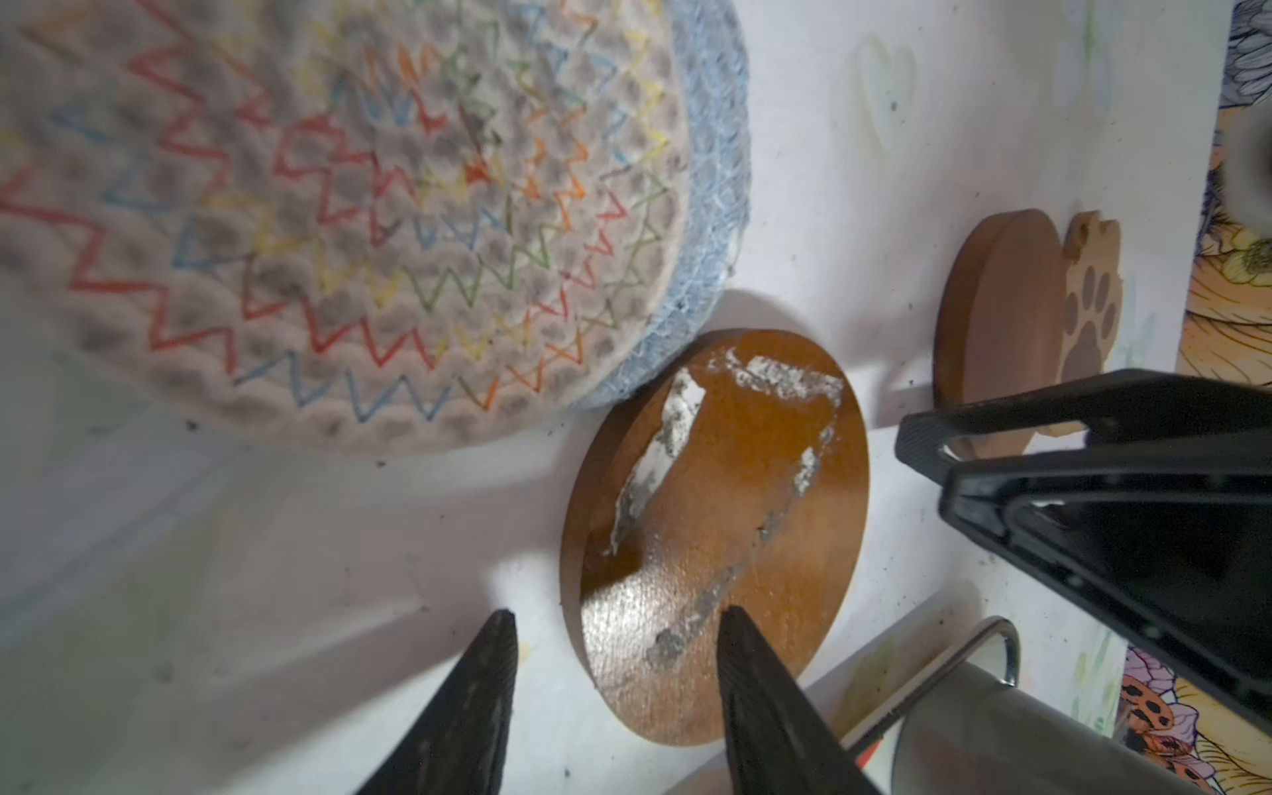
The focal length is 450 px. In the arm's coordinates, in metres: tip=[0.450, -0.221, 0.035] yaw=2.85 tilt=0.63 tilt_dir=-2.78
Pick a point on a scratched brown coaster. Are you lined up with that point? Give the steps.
Scratched brown coaster: pixel (722, 487)
Going straight down, the gripper lands at: (595, 617)
Error right in the image ≈ 0.037 m
Error up in the image ≈ 0.023 m
Image right, in the arm's axes = (cos(yaw), sin(yaw)) = (cos(2.85), sin(2.85)) = (-0.958, 0.287)
Image up, in the arm's axes = (-sin(yaw), cos(yaw)) = (-0.287, -0.958)
Move = error right × image right + error up × image up = 0.037 × (-0.958, 0.287) + 0.023 × (-0.287, -0.958) = (-0.042, -0.011) m
Goal = tip + move = (0.450, -0.221) + (-0.042, -0.011) = (0.408, -0.232) m
Distance to move = √((-0.042)² + (-0.011)²) = 0.043 m
Lined up (within 0.02 m)? 0.043 ≥ 0.02, so no
